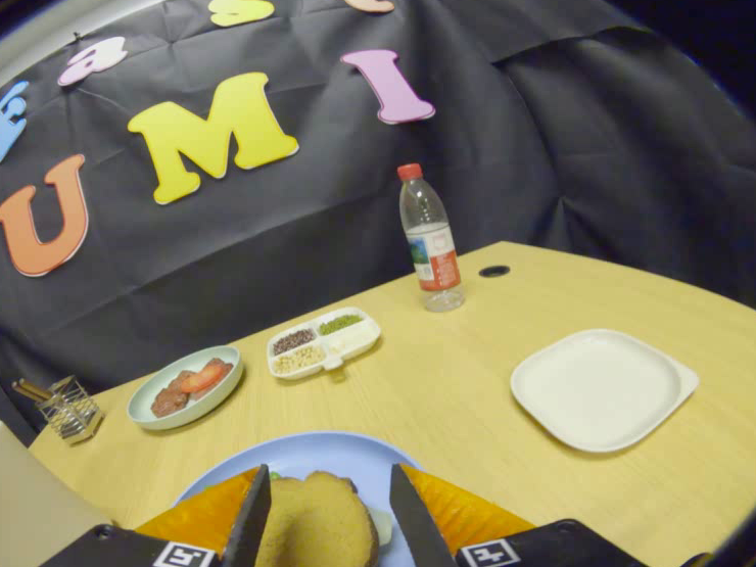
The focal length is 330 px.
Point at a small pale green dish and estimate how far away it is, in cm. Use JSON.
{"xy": [141, 402], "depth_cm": 44.8}
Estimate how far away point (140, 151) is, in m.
0.565
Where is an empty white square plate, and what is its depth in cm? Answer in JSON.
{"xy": [603, 389], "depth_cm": 19.7}
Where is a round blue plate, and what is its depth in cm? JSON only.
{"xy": [329, 455], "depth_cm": 24.7}
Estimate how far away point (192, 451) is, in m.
0.320
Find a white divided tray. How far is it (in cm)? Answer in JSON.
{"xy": [370, 338], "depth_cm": 44.4}
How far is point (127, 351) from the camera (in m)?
0.694
